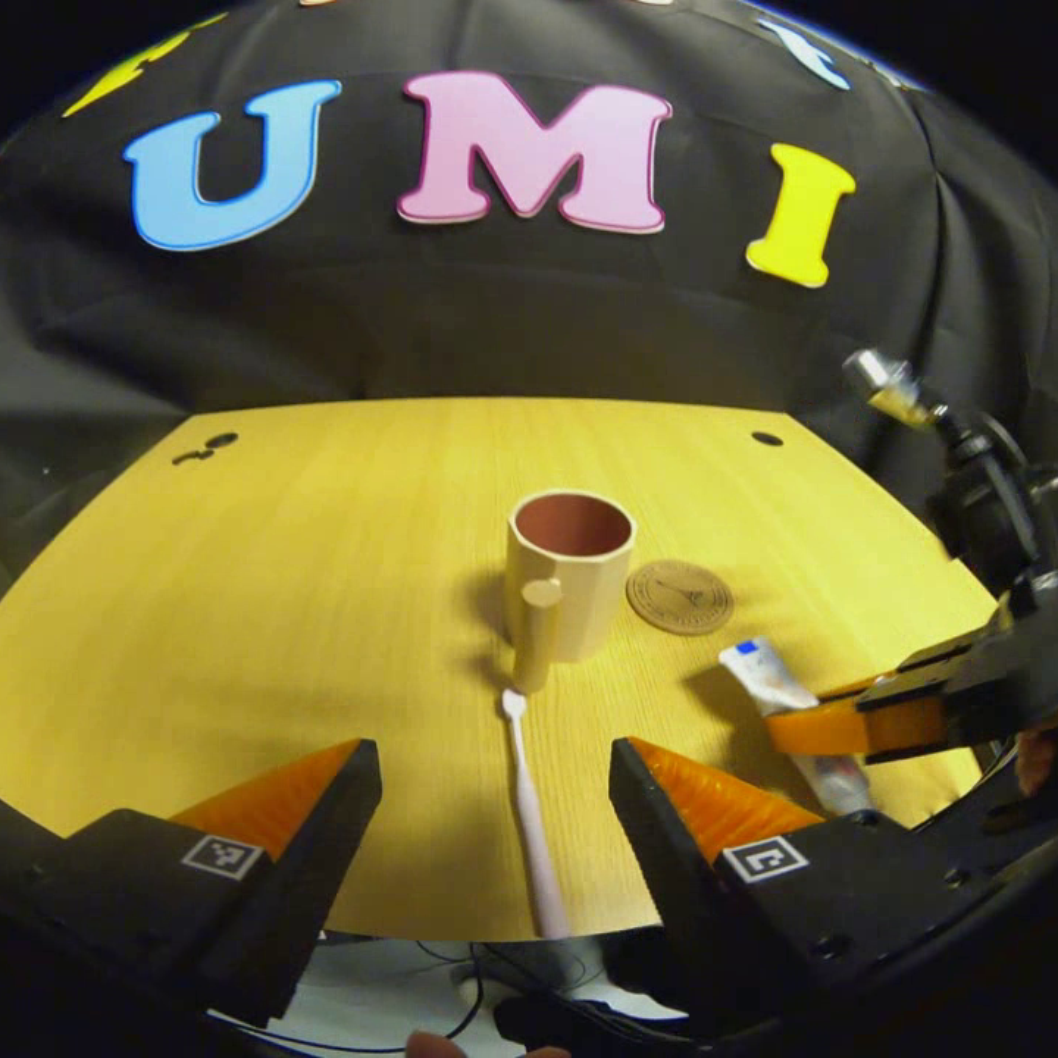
As the crow flies, the white toothpaste tube seen at x=836, y=776 to the beige cup seen at x=569, y=526 is 25 cm.
To grasp the beige cup, the gripper must open about 7 cm.
The white toothbrush lies at roughly 21 cm from the camera.
In the depth comparison of the beige cup and the white toothpaste tube, the closer one is the white toothpaste tube.
